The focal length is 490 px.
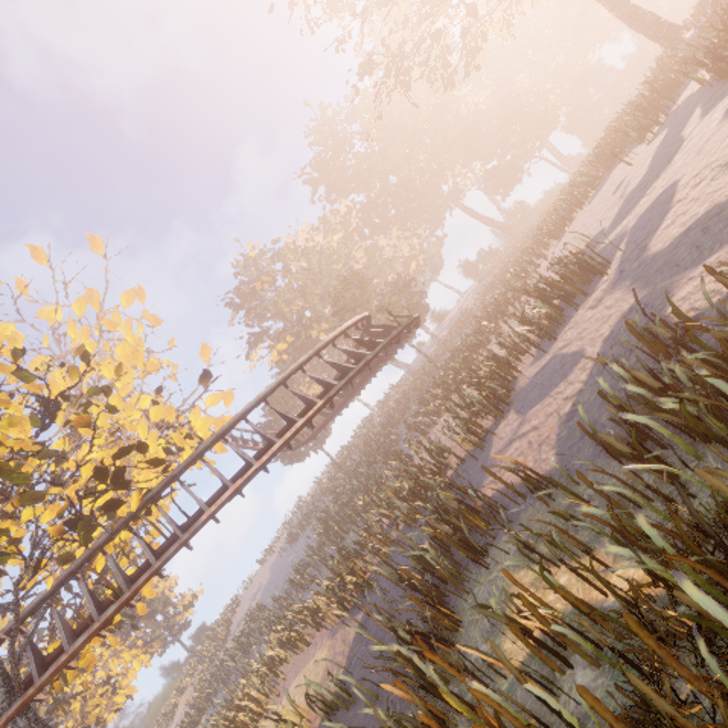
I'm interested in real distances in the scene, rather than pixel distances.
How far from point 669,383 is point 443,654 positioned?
4814 millimetres

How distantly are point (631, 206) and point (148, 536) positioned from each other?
20.6 meters

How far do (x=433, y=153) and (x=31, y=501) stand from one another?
58.6 metres

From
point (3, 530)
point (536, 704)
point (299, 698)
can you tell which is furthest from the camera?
point (299, 698)

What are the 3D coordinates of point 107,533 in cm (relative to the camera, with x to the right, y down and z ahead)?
(-710, 470, 1306)

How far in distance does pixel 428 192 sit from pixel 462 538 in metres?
63.6

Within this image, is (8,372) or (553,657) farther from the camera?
(8,372)

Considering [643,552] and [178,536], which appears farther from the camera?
[178,536]

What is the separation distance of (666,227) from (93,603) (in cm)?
1691

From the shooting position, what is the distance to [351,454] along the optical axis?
59.3 m

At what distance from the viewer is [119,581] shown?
1248 cm

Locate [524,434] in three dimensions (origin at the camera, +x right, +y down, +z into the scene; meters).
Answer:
(3.65, 1.63, 11.24)

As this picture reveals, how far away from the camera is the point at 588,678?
17.0ft

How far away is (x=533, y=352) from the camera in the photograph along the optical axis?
15.7 m

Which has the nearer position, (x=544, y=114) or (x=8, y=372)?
(x=8, y=372)

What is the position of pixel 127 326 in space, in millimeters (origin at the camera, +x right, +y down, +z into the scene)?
(-6736, -1042, 13599)

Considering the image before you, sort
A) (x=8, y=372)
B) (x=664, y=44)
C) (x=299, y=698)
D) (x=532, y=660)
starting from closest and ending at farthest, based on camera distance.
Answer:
1. (x=532, y=660)
2. (x=8, y=372)
3. (x=299, y=698)
4. (x=664, y=44)

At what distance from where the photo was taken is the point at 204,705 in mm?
35787

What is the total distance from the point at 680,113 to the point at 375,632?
19.5 m

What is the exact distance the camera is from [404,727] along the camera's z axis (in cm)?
744

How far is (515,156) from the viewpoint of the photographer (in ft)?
183

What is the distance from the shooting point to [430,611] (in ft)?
27.4

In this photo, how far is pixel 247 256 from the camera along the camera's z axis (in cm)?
6003
